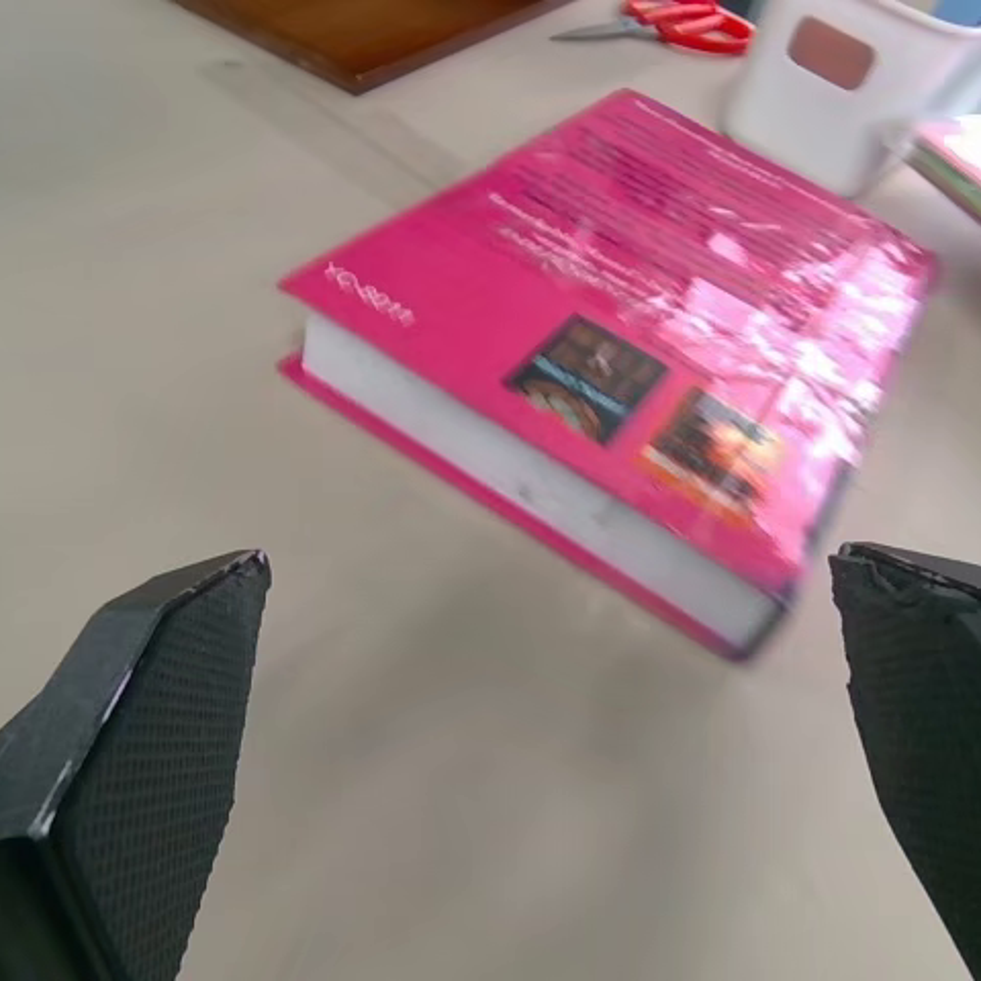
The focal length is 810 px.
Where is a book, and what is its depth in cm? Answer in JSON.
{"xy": [634, 336], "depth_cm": 21.1}
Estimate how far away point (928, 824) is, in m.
0.08
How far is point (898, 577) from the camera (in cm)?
8.5
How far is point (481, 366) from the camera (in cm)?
18.7
